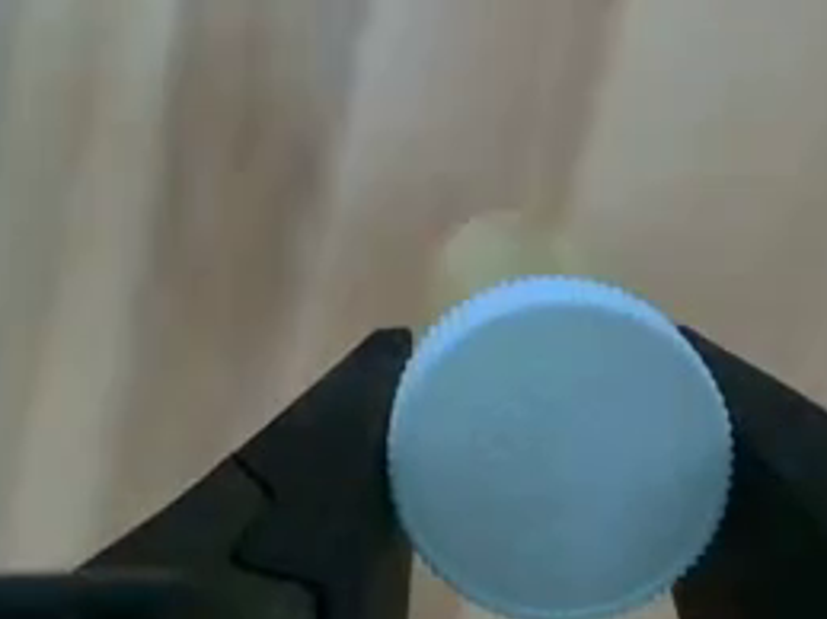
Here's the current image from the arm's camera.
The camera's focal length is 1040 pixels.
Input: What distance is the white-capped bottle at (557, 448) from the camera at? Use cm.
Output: 7.8
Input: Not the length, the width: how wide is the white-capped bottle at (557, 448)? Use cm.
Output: 2.7
